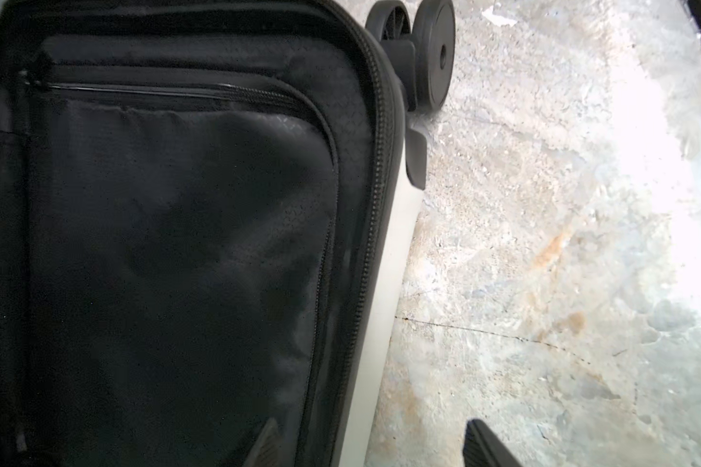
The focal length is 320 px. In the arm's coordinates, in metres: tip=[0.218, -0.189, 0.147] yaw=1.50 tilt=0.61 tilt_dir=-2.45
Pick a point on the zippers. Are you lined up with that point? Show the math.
Zippers: at (376, 176)
Going straight down, the gripper lands at: (459, 315)
Gap right in the image: about -0.006 m
Gap up in the image: about 0.071 m
Image right, in the arm's axes = (cos(yaw), sin(yaw)) = (cos(1.50), sin(1.50)) = (0.071, 0.997)
Image up, in the arm's axes = (-sin(yaw), cos(yaw)) = (-0.997, 0.071)
Move = gap right * image right + gap up * image up = -0.006 * (0.071, 0.997) + 0.071 * (-0.997, 0.071) = (-0.071, -0.001) m
Target = tip + move = (0.218, -0.189) + (-0.071, -0.001) = (0.147, -0.190) m
Distance to move = sqrt((-0.071)^2 + (-0.001)^2) = 0.071 m
Lined up (within 0.02 m)? 0.071 >= 0.02, so no
